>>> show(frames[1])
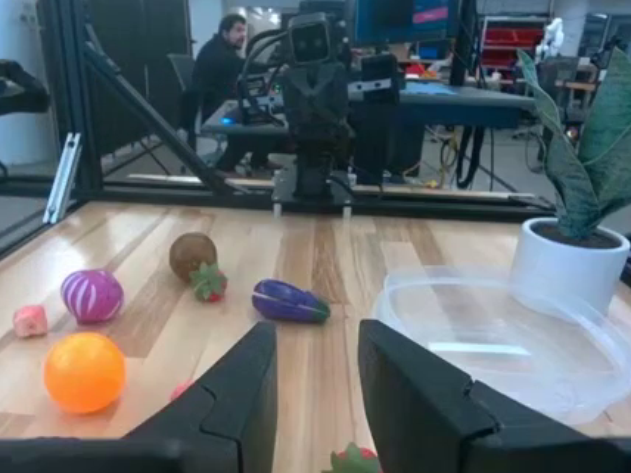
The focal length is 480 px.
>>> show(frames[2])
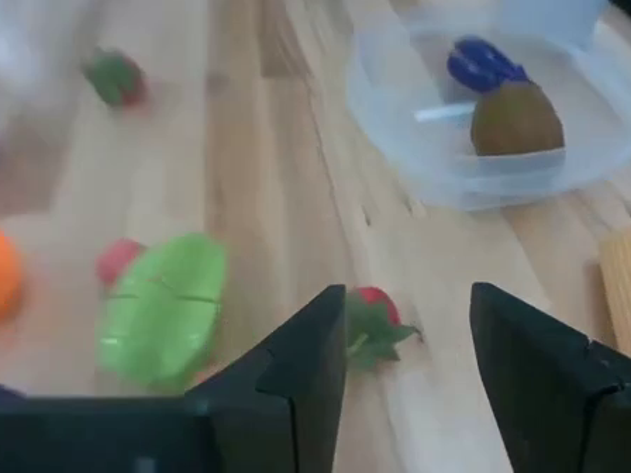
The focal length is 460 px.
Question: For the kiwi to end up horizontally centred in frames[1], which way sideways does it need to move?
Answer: right

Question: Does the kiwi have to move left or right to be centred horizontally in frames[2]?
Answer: left

